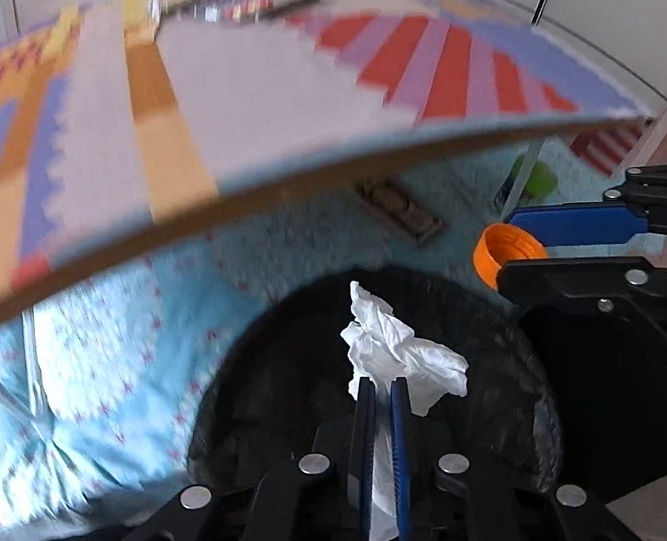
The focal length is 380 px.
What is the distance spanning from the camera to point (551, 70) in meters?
0.278

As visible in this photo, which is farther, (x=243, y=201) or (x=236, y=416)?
(x=236, y=416)

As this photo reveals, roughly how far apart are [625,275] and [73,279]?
0.186m

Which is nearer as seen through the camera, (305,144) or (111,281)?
(305,144)

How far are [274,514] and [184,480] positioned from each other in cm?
32.8

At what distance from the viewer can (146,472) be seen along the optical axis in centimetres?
30.4

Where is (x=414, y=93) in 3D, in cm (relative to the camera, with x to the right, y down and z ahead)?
(4.3, -10.2, 19.7)

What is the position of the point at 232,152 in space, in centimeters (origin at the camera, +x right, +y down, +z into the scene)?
(-4.3, -4.9, 14.9)

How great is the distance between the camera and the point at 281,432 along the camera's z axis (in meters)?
0.260

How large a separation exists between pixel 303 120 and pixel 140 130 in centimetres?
8.0

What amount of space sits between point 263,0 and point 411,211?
0.332 metres

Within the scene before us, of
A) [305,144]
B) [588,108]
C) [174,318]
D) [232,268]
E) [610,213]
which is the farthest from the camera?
[232,268]

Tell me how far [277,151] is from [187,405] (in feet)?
0.942

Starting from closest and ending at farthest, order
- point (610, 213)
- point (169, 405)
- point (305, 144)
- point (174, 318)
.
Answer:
point (610, 213) → point (305, 144) → point (169, 405) → point (174, 318)

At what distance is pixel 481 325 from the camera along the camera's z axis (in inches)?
9.85

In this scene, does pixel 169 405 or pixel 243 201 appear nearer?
pixel 243 201

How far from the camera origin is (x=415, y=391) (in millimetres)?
125

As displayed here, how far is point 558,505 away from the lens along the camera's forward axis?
0.054m

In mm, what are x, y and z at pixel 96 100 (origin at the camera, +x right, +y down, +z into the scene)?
(-143, -101, 176)

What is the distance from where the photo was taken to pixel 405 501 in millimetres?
67

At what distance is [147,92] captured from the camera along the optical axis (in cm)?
18.0

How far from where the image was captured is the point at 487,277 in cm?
13.2

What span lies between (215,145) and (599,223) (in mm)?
163
